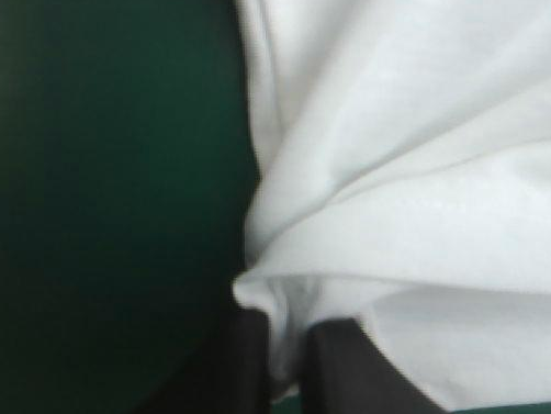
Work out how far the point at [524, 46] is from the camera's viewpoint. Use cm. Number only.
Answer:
10.9
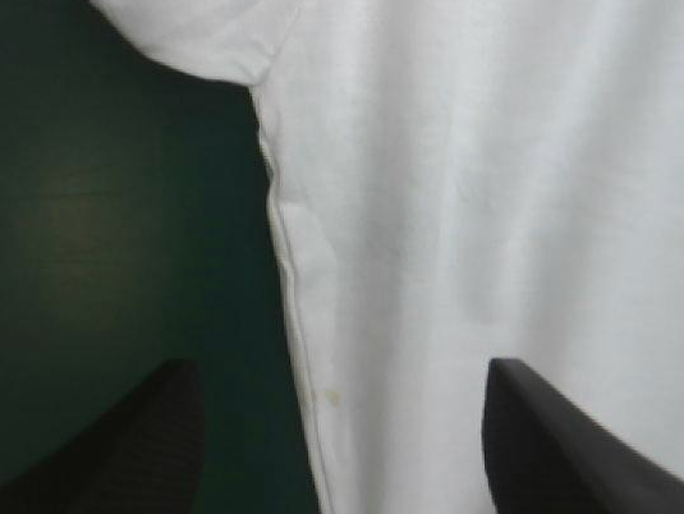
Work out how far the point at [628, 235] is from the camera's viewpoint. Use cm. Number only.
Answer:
19.0
